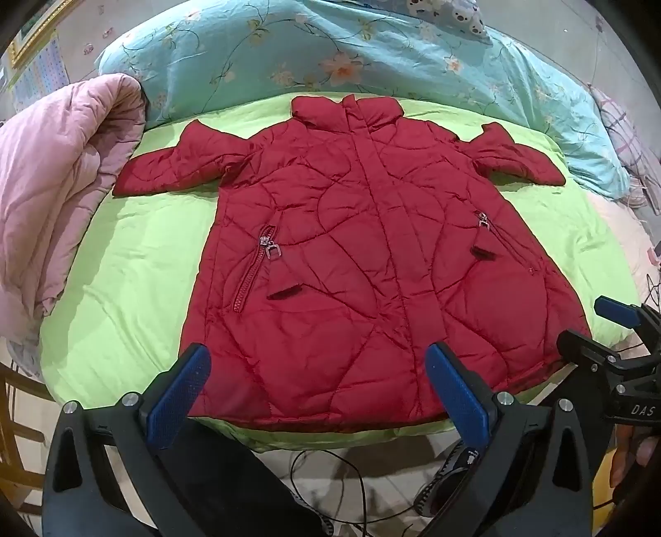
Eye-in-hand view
How far away from the viewer does the spot at pixel 246,102 sit, in cm?
54.4cm
From where this photo was taken, how far away is the floral duvet at 331,54, in cm?
45.0cm
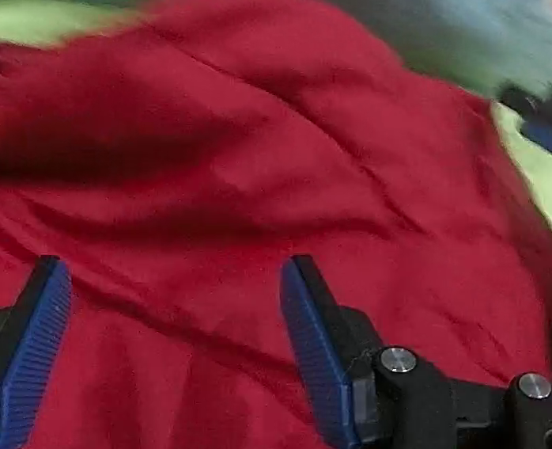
How far away from the viewer does the spot at pixel 485,89 sit, in cm?
47.5cm
From where this photo was taken, how far away is the spot at pixel 360,15, in cm?
35.5cm
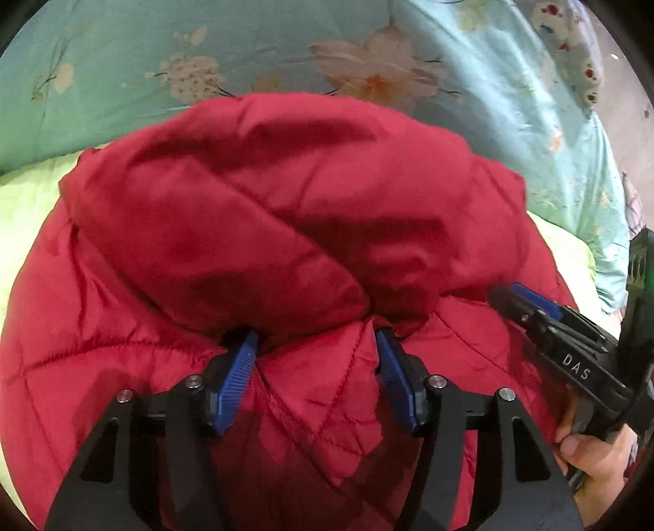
How far away from the viewer does the spot at pixel 324,55 sit, in cm?
14.4cm
From where this photo was taken, how far away is the spot at pixel 381,88, in cm?
17.2cm
